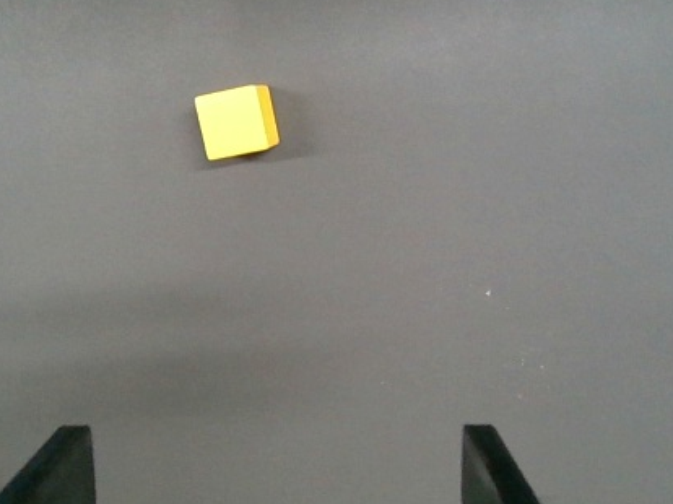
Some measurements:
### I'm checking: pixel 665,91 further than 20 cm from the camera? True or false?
true

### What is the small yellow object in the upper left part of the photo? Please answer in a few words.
A yellow block

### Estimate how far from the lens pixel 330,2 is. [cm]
about 50.3 cm

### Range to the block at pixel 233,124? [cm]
about 47.5 cm

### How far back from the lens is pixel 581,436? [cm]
about 59.3 cm

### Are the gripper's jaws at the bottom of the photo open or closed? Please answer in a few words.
They are open

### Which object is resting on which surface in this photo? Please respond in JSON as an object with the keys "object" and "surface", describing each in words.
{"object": "yellow block", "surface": "grey surface"}

